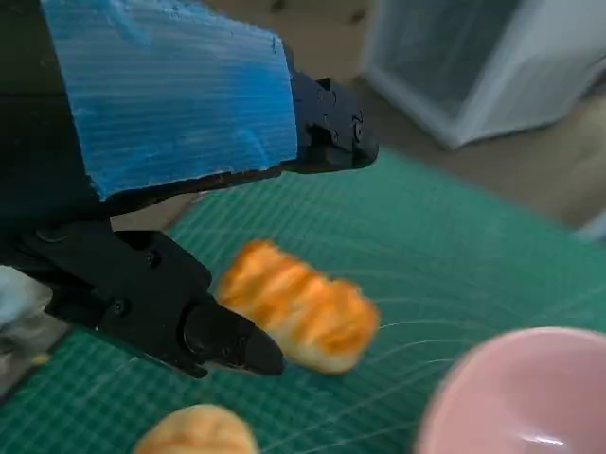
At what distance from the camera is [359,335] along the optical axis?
0.241 metres

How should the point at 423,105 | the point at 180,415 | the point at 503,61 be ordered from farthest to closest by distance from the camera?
the point at 423,105
the point at 503,61
the point at 180,415

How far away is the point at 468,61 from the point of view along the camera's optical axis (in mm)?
1278

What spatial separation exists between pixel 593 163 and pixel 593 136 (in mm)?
172

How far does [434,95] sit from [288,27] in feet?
2.749

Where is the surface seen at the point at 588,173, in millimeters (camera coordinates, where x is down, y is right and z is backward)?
(-215, 1103, -1414)

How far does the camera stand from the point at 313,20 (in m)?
1.894

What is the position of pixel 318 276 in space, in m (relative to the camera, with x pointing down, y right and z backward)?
(0.032, 0.011, -0.254)

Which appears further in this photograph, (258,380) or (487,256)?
(487,256)

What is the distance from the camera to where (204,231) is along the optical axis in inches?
12.26

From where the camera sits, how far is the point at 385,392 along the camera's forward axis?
252 mm

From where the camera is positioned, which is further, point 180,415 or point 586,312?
point 586,312

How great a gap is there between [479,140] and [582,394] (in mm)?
1439

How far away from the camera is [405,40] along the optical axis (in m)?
1.446

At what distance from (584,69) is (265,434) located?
176.5 cm

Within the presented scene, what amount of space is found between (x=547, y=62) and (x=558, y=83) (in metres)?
0.181

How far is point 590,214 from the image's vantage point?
1.287 meters

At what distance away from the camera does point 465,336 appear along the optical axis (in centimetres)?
28.3

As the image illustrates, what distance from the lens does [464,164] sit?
1.370m

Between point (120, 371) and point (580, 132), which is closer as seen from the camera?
point (120, 371)

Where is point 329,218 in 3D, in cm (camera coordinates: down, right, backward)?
(-1.0, 2.4, -33.5)

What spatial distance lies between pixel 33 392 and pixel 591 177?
1.754 meters

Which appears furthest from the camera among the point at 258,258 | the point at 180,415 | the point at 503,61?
the point at 503,61
